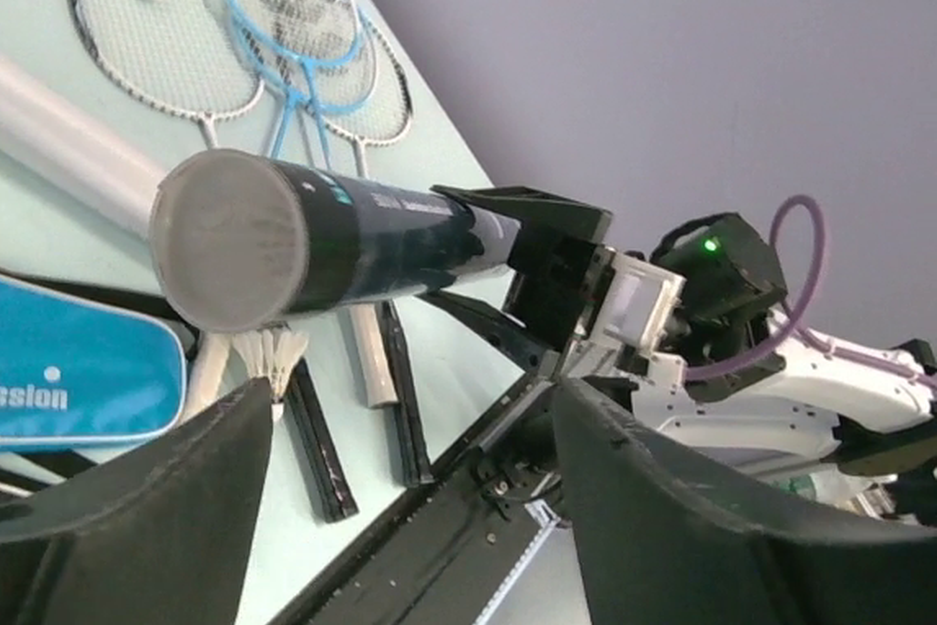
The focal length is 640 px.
[request] Where would you grab the blue SPORT bag near (5, 364), its right or left side, to pull it in toward the middle of the image?
[reply] right
[request] If the black tube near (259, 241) were slid right in the camera's view with the gripper held still, would the two get closer?
[reply] yes
[request] With the picture turned half a revolution, where would the black tube lie relative to the gripper, left or right?
[reply] right
